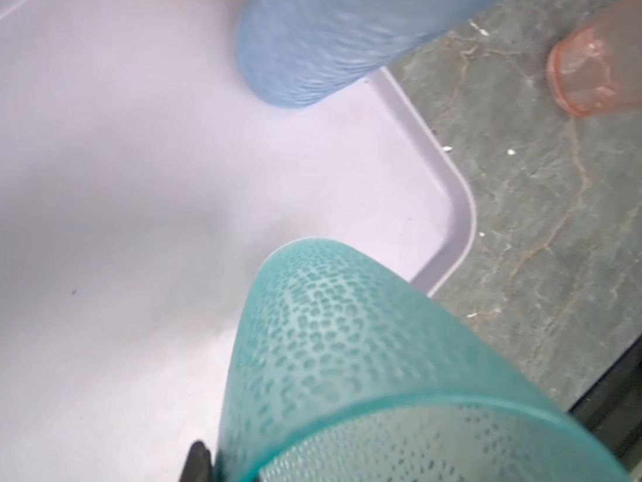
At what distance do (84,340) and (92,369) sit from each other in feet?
0.049

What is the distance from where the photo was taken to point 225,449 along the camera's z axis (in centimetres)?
7.7

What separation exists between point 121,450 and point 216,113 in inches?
7.04

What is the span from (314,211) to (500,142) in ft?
0.470

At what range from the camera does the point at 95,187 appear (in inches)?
7.34

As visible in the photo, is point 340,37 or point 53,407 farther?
point 53,407

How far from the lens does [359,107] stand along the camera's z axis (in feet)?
0.837

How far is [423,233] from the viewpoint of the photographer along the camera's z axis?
0.892 feet

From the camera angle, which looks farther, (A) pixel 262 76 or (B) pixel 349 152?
(B) pixel 349 152

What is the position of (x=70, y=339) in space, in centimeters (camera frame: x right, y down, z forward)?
(-12.9, 4.8, 18.0)

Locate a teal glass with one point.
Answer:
[363, 394]

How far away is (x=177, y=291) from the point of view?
8.05 inches

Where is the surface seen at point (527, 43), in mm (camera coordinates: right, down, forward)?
(136, -128, 316)

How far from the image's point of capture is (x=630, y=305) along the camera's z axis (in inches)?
13.60

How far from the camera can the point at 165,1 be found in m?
0.206

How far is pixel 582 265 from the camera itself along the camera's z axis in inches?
12.93

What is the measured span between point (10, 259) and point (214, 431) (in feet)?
0.455

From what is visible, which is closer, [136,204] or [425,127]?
[136,204]
